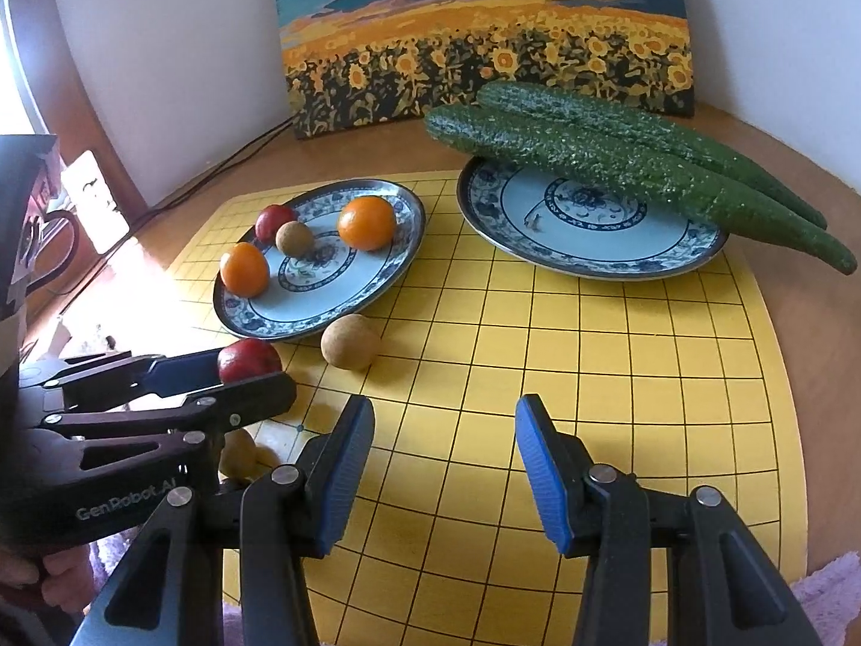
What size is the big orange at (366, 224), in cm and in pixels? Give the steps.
Physical size ≈ 3.2 cm
Opposite edges: (366, 195), (366, 250)
Apparent size = 250 − 195 = 55 px
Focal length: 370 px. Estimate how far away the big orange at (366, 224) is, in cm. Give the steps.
Distance = focal length × physical size ÷ apparent size = 370 × 3.2 ÷ 55 = 21.5 cm
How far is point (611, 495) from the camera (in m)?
0.07
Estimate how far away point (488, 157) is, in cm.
23.1
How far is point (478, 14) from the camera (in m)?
0.31
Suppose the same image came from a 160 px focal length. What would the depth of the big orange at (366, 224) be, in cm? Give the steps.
Distance = focal length × physical size ÷ apparent size = 160 × 3.2 ÷ 55 = 9.3 cm
